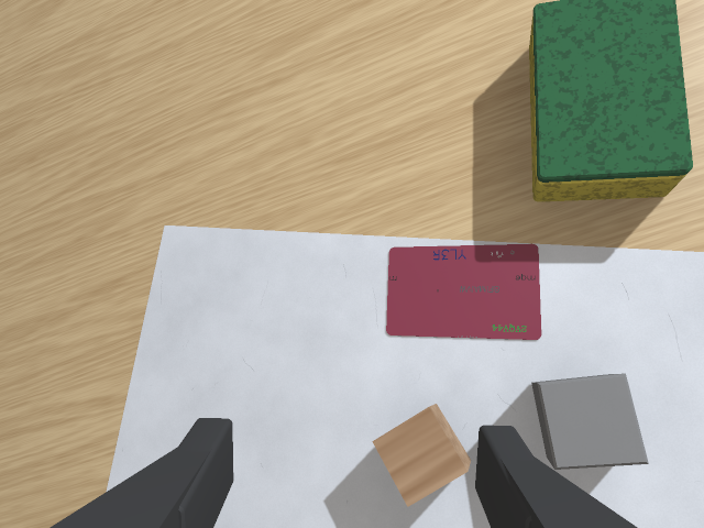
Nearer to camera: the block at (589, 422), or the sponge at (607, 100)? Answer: That would be the block.
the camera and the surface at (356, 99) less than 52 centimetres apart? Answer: Yes.
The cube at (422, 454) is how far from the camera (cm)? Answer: 23 centimetres from the camera.
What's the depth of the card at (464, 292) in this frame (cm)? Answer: 27 centimetres, roughly.
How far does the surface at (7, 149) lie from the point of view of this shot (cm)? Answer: It's roughly 41 centimetres from the lens.
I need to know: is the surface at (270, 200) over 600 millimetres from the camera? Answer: No.
